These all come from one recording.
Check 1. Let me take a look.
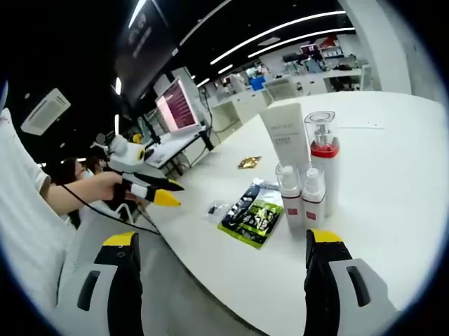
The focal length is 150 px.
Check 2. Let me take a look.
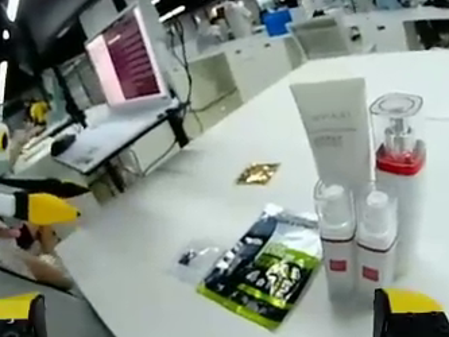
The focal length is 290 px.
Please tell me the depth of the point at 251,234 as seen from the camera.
Maybe 36.5 centimetres.
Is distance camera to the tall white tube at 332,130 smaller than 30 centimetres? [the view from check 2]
Yes.
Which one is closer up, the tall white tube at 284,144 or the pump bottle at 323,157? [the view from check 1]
It's the pump bottle.
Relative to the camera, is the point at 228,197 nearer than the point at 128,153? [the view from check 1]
No.
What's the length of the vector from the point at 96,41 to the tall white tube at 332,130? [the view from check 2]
Roughly 74.1 centimetres in a straight line.
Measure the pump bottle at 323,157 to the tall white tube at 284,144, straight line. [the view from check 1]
5.9 centimetres
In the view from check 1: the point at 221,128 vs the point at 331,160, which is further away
I'd go with the point at 221,128.
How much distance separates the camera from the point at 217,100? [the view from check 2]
The camera is 388.1 centimetres from the point at 217,100.
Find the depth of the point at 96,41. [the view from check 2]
69.9 centimetres.
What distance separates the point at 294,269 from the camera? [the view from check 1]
Its depth is about 16.0 centimetres.
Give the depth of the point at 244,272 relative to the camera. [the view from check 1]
I'd estimate 19.4 centimetres.
